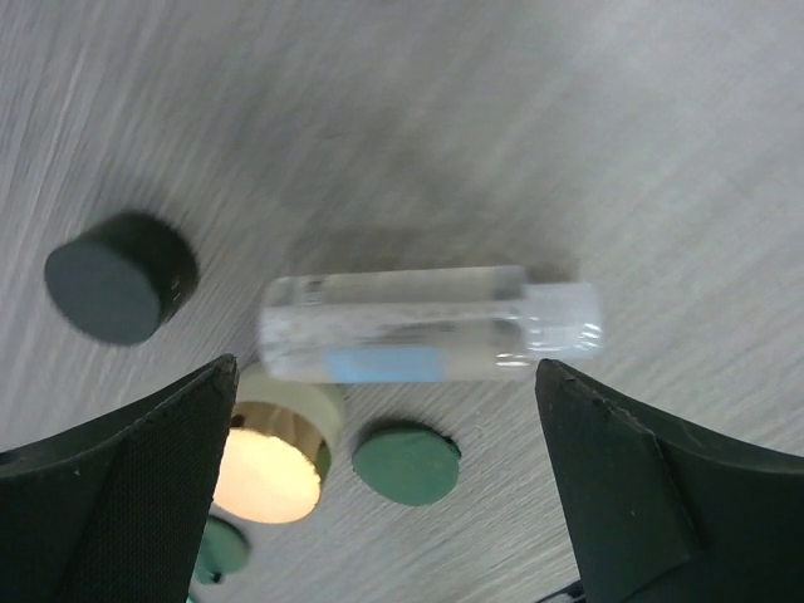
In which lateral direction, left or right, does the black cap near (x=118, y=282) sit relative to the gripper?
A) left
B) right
A
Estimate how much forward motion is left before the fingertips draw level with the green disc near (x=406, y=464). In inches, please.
0.4 in
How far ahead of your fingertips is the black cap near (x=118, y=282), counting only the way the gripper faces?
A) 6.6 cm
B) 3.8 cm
B
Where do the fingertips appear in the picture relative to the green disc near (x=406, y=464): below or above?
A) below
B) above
B
